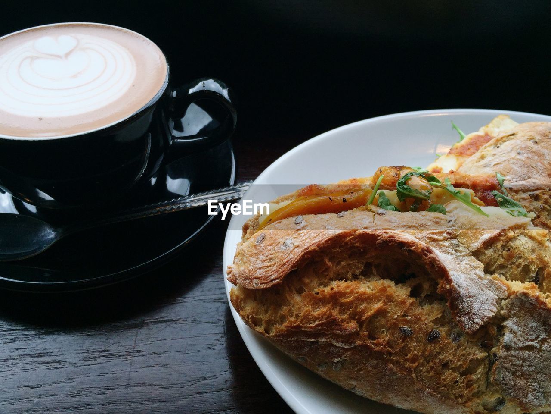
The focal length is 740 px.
### Need depth of the spoon handle seen at (x=171, y=206) from the camera. Tell me briefly.
Roughly 0.362 metres.

### Report the depth value at the arugula leaf seen at (x=461, y=196). Tell me briefly.
Depth: 0.313 metres.

### Would point (x=87, y=319) be more than 0.18 metres from the camera in this shot?
yes

### So how far away from us is point (x=54, y=64) in this picture? Tell me briefly.
Roughly 0.361 metres.

### farther from camera: point (x=273, y=296) or point (x=501, y=46)? Tell me briefly.
It's point (x=501, y=46).

### Estimate the real-world distance between the arugula leaf seen at (x=461, y=196) and the spoon handle seen at (x=171, y=206). Tell me briefly.
Approximately 0.138 metres.

